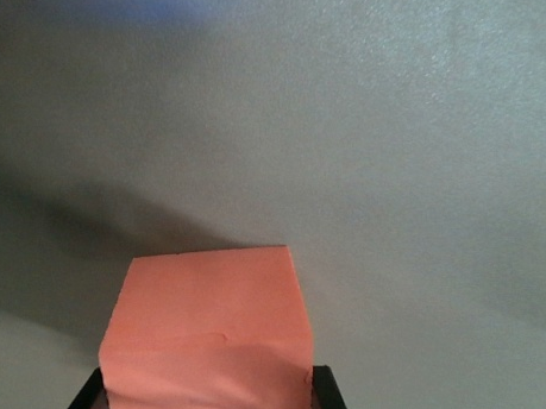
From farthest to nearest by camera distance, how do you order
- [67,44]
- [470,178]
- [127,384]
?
[470,178]
[67,44]
[127,384]

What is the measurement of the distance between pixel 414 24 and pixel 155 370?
5.39 inches

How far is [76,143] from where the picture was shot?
0.525ft

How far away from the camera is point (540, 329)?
21.2 centimetres

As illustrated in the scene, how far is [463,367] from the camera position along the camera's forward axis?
216 mm

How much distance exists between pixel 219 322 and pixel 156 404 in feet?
0.098

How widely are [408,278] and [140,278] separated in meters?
0.109

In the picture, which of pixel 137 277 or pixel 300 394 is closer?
pixel 300 394

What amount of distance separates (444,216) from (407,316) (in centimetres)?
4.8

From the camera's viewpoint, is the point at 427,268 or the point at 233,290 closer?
the point at 233,290

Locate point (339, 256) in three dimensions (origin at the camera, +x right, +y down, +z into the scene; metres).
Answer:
(0.027, 0.021, 0.188)

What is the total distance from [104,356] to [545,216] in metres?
0.173

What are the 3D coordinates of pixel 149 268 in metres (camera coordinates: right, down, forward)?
(-0.047, 0.024, 0.170)

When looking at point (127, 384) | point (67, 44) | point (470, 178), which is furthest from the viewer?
point (470, 178)

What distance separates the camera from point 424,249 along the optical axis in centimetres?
19.0

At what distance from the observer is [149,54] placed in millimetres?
152

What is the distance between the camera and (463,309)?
0.204 meters

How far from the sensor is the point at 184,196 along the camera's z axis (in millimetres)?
172

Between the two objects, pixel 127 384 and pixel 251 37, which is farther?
pixel 251 37

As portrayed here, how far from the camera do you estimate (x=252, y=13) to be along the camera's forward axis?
150mm

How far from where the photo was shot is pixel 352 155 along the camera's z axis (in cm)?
17.2

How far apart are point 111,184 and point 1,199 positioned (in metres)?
0.042

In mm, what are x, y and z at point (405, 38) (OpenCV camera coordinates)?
(44, -56, 158)
